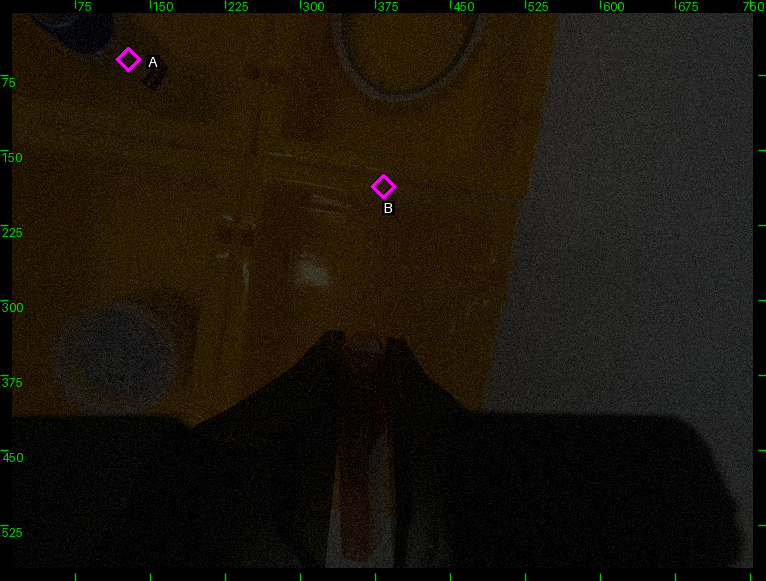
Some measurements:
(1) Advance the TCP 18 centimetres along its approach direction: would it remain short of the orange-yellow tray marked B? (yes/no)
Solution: No.
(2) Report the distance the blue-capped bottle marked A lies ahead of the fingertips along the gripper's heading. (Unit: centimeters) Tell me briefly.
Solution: About 11.0 centimetres, forward only.
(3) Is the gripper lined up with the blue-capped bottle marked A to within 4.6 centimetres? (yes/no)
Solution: No.
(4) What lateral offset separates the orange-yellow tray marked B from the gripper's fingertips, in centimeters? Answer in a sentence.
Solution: It comes to 0.6 centimetres right.
